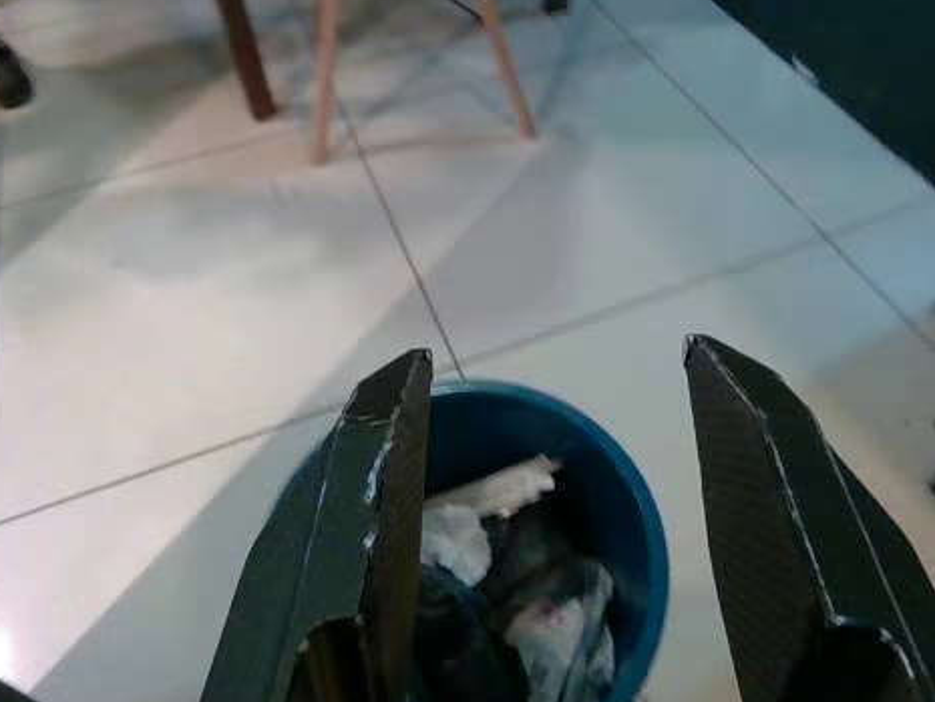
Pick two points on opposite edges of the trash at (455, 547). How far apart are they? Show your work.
Physical size: about 5.4 cm
Opposite edges: (455, 505), (455, 576)
Size in pixels = 576 - 505 = 71 px
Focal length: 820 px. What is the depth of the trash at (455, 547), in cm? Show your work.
Depth = focal length * physical size / size in pixels = 820 * 5.4 / 71 = 62.4 cm
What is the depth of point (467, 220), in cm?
115.4
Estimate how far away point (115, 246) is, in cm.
111.8
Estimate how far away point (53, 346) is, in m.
1.00
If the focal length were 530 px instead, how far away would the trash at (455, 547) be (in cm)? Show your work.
Depth = focal length * physical size / size in pixels = 530 * 5.4 / 71 = 40.3 cm
